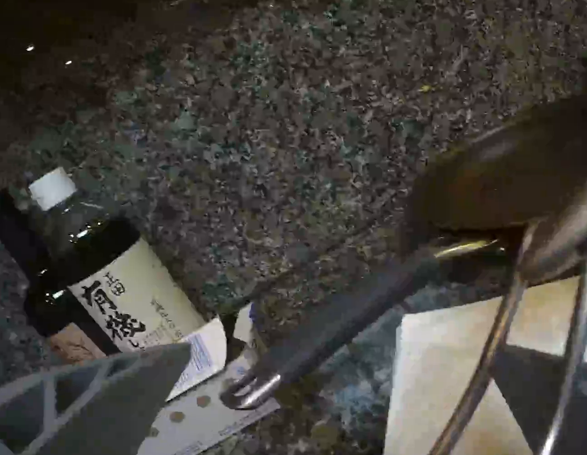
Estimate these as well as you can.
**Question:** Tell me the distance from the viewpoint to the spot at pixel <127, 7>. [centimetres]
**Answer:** 38.3

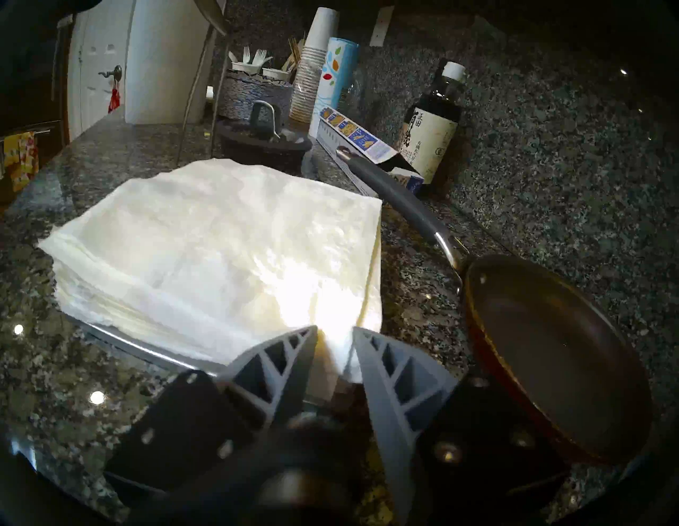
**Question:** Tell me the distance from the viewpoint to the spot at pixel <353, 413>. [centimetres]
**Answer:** 13.4

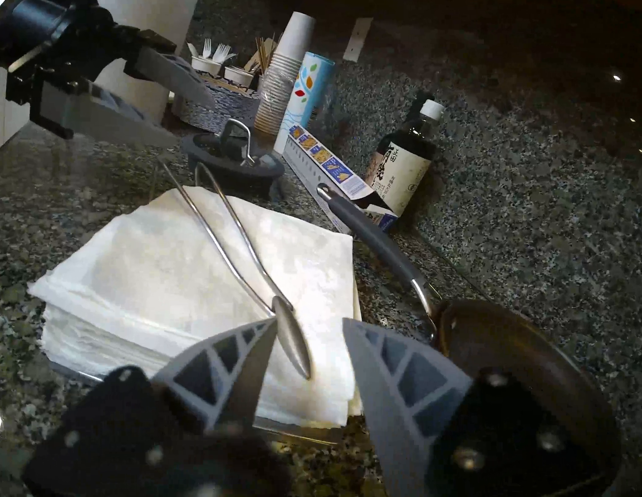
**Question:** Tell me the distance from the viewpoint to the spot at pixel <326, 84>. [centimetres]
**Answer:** 58.3

